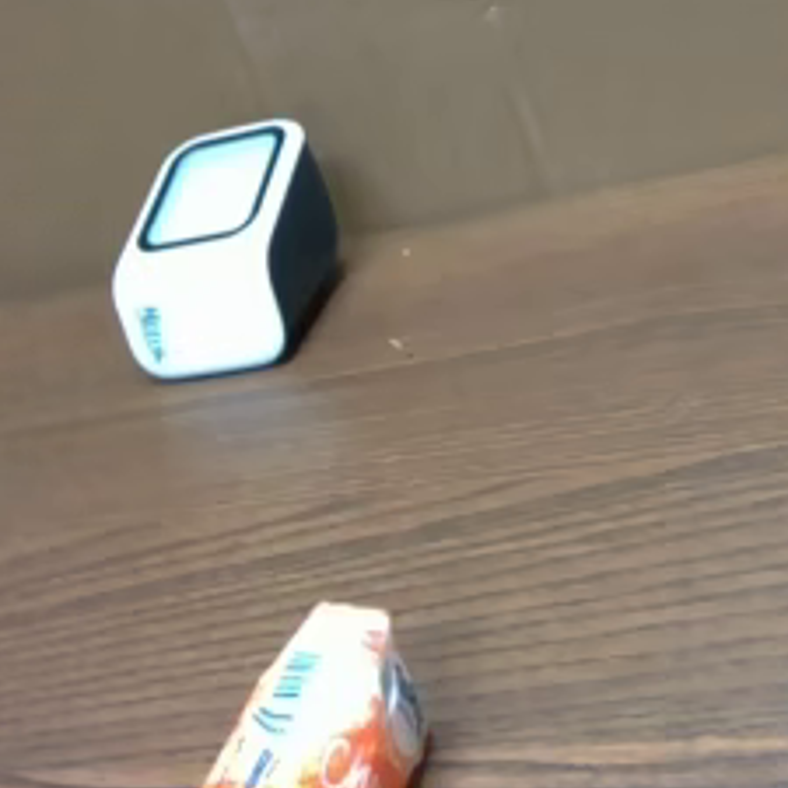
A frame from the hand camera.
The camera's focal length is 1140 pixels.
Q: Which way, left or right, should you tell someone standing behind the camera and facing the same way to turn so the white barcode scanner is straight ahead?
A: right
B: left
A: B
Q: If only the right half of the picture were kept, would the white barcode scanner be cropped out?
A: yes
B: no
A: A
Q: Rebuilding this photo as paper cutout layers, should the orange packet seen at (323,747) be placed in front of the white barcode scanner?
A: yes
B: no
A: A
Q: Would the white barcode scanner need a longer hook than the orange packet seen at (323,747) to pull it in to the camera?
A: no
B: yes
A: B
